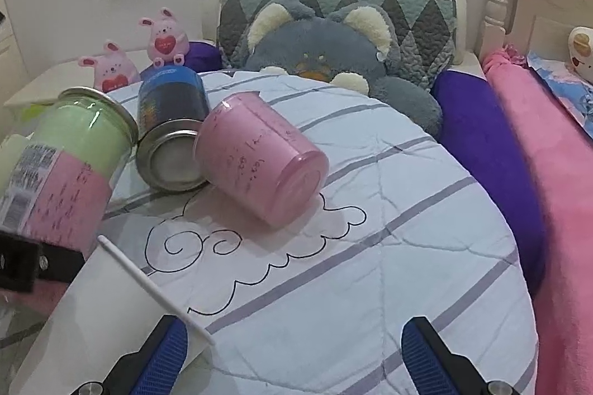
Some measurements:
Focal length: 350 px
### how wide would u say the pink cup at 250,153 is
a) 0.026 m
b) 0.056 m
b) 0.056 m

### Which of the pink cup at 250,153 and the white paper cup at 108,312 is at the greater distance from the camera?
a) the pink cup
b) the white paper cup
a) the pink cup

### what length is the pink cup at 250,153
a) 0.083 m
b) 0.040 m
a) 0.083 m

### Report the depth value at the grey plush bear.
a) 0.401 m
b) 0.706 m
b) 0.706 m

